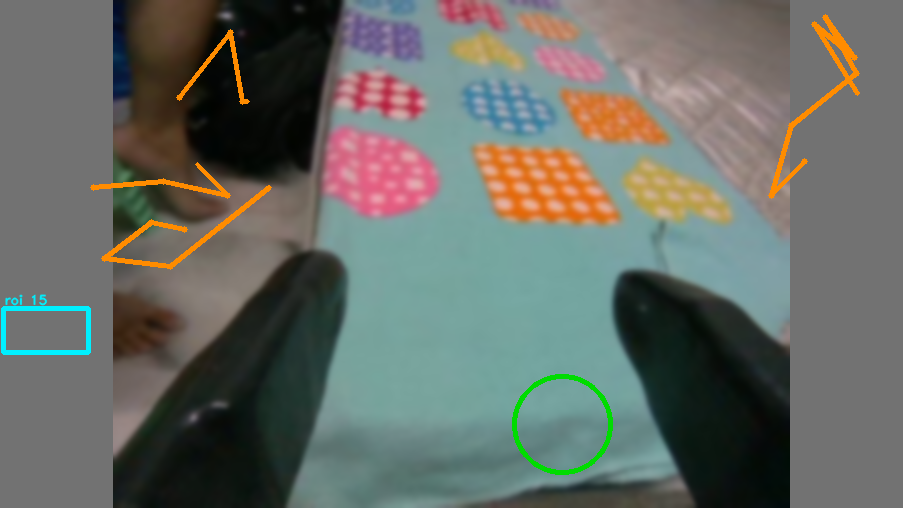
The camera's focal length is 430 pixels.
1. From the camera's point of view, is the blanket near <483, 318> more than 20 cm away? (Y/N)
Y
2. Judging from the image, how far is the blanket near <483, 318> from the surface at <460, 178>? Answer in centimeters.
17.6
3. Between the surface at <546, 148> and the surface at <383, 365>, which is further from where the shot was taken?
surface at <546, 148>
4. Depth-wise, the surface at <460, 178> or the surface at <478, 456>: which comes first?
surface at <478, 456>
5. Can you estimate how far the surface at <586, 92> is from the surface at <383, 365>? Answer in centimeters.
55.9
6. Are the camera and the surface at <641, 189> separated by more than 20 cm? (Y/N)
Y
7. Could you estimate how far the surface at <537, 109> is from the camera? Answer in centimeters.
58.8
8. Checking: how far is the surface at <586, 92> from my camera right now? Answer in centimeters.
66.2
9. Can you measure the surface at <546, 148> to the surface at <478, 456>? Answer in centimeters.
37.0
